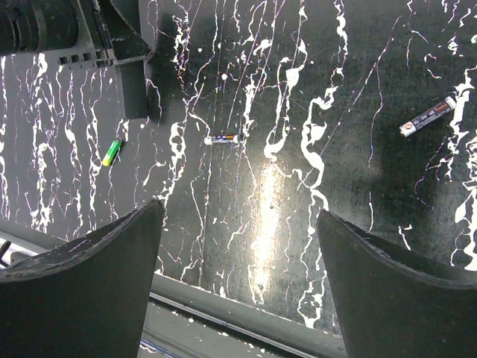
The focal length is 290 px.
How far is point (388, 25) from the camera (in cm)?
25.3
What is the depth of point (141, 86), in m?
0.366
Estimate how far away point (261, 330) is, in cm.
33.0
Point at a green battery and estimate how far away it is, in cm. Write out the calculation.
Location: (116, 143)
Opposite edges: (104, 166), (119, 139)
Span in pixels = √((119 - 104)² + (166 - 139)²) = 31 px
True span ≈ 4.6 cm
Depth = focal length · true span / span in pixels = 290 · 4.6 / 31 = 43.0 cm
